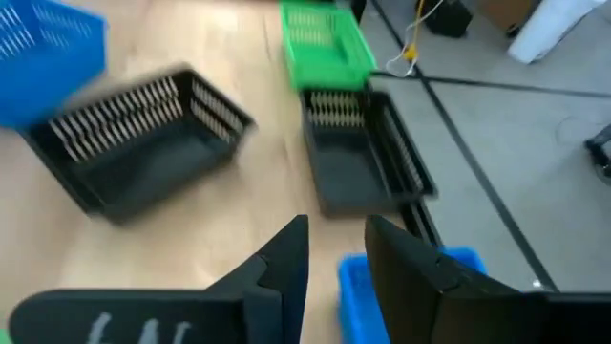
the spot at pixel 368,182 depth value ... 0.34 m.
the spot at pixel 430,115 to the spot at pixel 22,118 dist ... 1.91 m.
distance the spot at pixel 162,262 to the spot at pixel 416,131 ... 1.69 m.
range offset the spot at pixel 430,115 behind the spot at pixel 166,117 ... 1.54 m.
depth margin the spot at pixel 22,118 over the spot at pixel 162,262 ... 0.04 m.
viewer distance to the spot at pixel 416,131 ... 1.74 m.
depth at the spot at pixel 26,130 ... 0.24 m.
